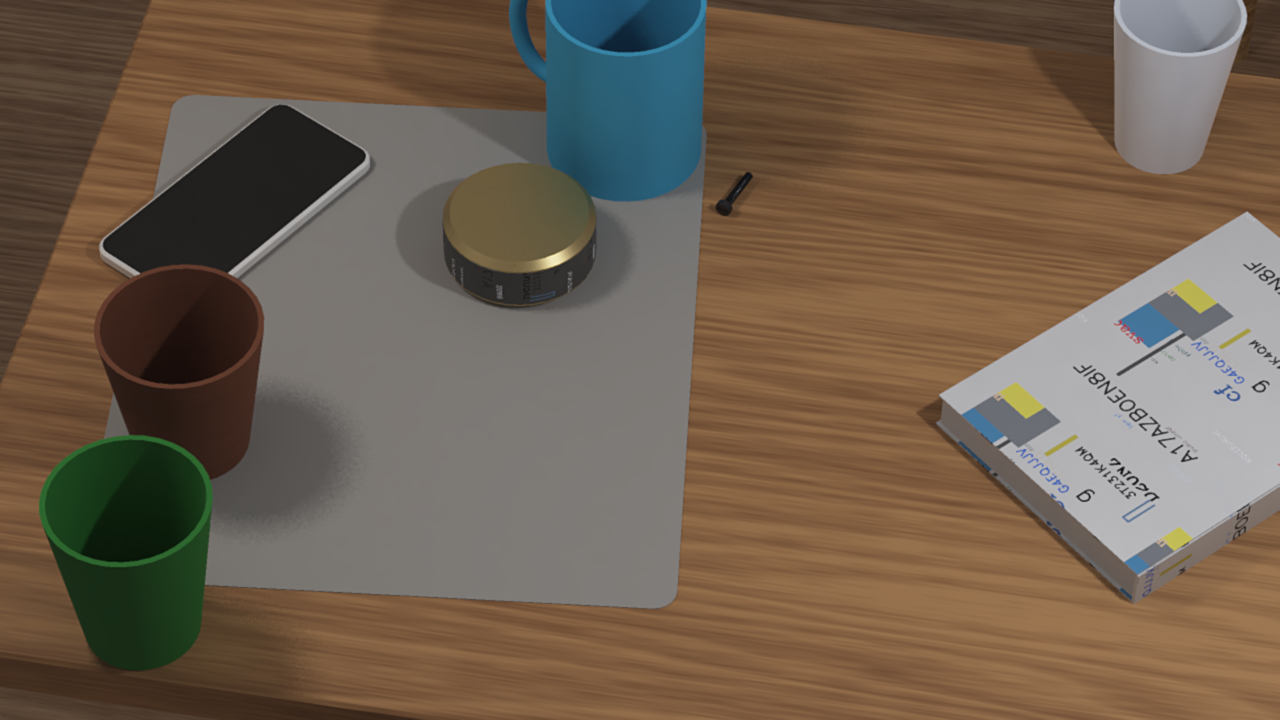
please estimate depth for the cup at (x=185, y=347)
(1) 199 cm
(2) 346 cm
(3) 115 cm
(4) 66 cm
1
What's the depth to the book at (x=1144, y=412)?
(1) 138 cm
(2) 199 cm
2
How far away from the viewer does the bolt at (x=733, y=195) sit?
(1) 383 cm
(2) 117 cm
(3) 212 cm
3
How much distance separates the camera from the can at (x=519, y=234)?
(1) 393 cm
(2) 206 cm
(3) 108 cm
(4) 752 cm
2
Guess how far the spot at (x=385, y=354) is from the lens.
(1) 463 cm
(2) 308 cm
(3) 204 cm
3
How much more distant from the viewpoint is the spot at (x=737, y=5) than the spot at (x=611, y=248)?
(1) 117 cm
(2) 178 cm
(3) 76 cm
1
